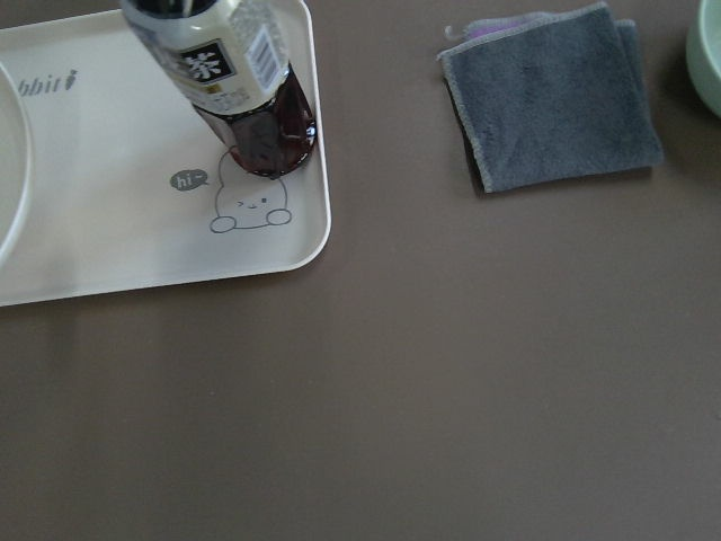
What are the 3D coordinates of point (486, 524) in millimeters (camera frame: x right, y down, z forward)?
(79, 163, 332)

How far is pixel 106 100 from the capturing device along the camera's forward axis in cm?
40.3

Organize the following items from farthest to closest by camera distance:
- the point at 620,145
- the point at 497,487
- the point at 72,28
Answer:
the point at 72,28 → the point at 620,145 → the point at 497,487

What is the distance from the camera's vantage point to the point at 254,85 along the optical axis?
26.2cm

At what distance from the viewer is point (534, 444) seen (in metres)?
0.338

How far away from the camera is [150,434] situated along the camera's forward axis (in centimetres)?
35.7

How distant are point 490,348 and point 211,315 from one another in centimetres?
19.5

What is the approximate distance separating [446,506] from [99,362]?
258mm

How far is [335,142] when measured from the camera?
0.384 metres

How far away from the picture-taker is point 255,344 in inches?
14.27

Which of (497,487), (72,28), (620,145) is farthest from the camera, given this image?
(72,28)

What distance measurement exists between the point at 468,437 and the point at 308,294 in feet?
0.472

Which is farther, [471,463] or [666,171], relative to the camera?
[666,171]

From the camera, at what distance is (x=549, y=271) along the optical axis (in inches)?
14.04

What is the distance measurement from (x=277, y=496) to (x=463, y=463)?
12.4 centimetres

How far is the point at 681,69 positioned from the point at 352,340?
30.6 cm

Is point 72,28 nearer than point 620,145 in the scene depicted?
No

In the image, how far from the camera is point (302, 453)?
0.347m

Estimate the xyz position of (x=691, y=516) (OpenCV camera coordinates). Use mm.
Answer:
(206, 155, 324)

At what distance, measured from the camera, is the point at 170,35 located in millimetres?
216

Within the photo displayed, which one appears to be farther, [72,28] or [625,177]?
[72,28]

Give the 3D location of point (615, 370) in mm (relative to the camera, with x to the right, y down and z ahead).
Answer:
(167, 67, 342)

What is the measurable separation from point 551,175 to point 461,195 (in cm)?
6.3
